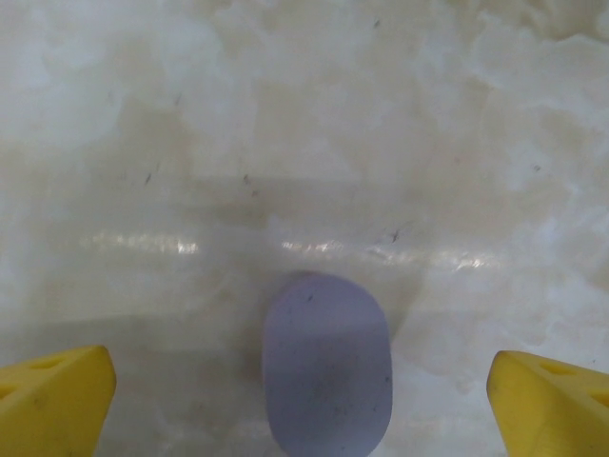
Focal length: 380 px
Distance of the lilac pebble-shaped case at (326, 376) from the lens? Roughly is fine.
0.11 m

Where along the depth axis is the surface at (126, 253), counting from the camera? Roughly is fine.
0.13 m

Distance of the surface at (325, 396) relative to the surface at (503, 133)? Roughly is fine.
0.12 m

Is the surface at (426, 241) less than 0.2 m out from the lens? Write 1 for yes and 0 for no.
1

